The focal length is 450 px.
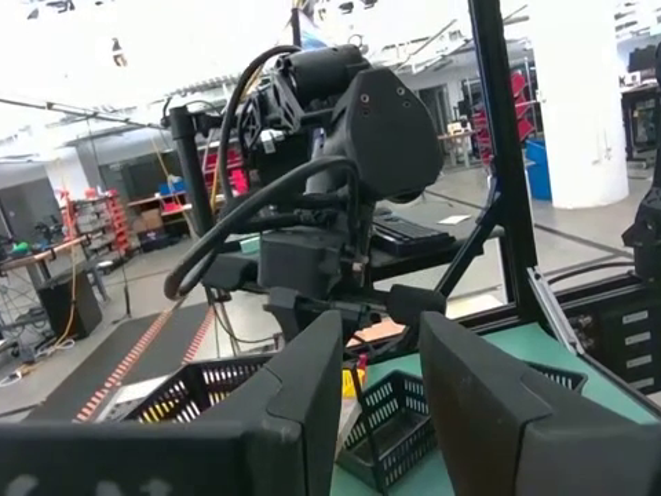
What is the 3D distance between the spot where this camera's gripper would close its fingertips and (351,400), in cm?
31.8

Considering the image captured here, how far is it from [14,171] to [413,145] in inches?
221.21

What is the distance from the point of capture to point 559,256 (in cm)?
318.7

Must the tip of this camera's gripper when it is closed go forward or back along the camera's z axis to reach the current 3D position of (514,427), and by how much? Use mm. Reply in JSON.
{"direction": "back", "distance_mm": 50}

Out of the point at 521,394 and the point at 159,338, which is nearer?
the point at 521,394

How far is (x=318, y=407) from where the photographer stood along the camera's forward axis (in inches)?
2.64

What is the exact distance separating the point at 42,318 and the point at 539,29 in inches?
195.19

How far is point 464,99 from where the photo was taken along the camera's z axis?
16.298 feet

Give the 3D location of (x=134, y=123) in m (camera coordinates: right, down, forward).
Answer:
(-2.129, -1.352, 4.886)

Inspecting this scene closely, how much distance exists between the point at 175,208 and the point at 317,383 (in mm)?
5579

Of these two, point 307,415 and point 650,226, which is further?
point 650,226

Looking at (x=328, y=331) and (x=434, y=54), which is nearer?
(x=328, y=331)

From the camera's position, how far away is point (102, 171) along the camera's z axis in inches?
198.40

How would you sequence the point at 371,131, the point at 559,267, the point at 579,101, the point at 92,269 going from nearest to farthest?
the point at 371,131, the point at 559,267, the point at 579,101, the point at 92,269

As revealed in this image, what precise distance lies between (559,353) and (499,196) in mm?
254

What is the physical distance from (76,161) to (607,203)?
5.408 meters

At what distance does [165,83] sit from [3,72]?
138.8cm

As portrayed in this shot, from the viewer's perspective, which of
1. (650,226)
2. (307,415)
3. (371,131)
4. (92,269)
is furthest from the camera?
(92,269)

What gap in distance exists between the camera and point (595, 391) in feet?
1.790

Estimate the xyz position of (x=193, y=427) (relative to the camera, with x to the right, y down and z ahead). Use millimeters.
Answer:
(-11, 14, 36)

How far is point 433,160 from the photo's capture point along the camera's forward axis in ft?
0.887

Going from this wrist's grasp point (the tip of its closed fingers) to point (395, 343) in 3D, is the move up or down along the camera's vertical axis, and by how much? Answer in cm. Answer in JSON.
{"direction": "down", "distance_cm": 14.0}

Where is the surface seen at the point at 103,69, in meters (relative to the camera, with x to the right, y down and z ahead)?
(-2.305, -1.815, 4.581)

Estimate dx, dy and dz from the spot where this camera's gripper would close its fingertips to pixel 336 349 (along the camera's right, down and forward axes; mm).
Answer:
(-12, 0, -21)

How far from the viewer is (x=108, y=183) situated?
510.4cm

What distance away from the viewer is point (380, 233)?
1204 millimetres

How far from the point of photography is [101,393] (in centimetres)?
278.6
